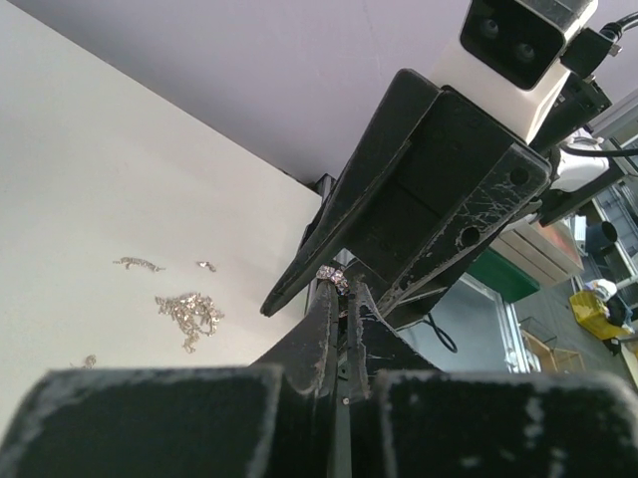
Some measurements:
**Question:** How far off is the surface at 550,85 from whoever took this picture?
(1) 459 millimetres
(2) 283 millimetres
(3) 744 millimetres
(4) 174 millimetres
**Answer:** (4) 174 millimetres

**Question:** Along the viewing direction, how far away is the surface at 585,65?
(1) 239 millimetres
(2) 165 millimetres
(3) 345 millimetres
**Answer:** (2) 165 millimetres

**Question:** Checking: how far is the surface at 628,292 from my camera right now?
(1) 1035 millimetres
(2) 3567 millimetres
(3) 1921 millimetres
(4) 557 millimetres
**Answer:** (2) 3567 millimetres

